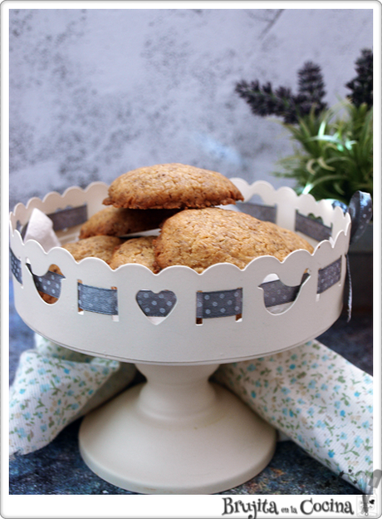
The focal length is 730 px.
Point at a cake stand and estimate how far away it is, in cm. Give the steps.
Location: (182, 338)
Edges: (82, 421), (344, 269)
Size in the image = sqrt((344 - 82)^2 + (421 - 269)^2) = 303 px
Real size ≈ 21.2 cm
Depth = focal length * real size / size in the image = 730 * 21.2 / 303 = 51.1 cm
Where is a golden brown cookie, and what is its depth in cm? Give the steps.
Location: (220, 239)
Edges: (154, 242), (303, 239)
Size in the image = sqrt((303 - 154)^2 + (242 - 239)^2) = 149 px
Real size ≈ 10.1 cm
Depth = focal length * real size / size in the image = 730 * 10.1 / 149 = 49.5 cm
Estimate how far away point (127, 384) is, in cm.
64.1
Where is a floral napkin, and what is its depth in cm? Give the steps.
Location: (261, 382)
Edges: (12, 387), (370, 409)
Size in the image = sqrt((370 - 12)^2 + (409 - 387)^2) = 359 px
Real size ≈ 27.7 cm
Depth = focal length * real size / size in the image = 730 * 27.7 / 359 = 56.3 cm
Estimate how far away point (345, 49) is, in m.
0.76
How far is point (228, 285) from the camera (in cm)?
46.3
